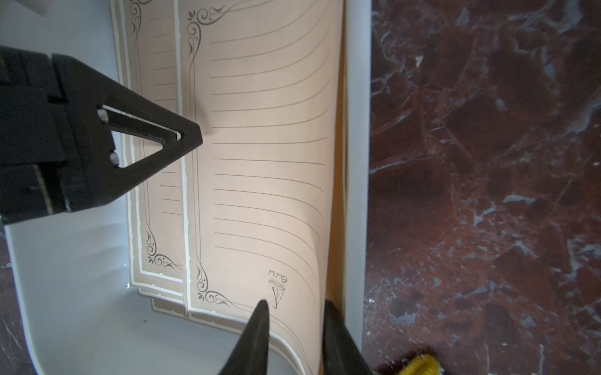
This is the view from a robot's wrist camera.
[request] Depth estimate for pixel (x=244, y=178), please.
[reply] 0.169m
[request] Camera-to-pixel (x=61, y=90) range?
[reply] 0.095m
[request] Need to know the nearer one: pixel (x=352, y=360) or pixel (x=525, y=21).
[reply] pixel (x=352, y=360)
[request] the depth at pixel (x=158, y=135)?
[reply] 0.155m
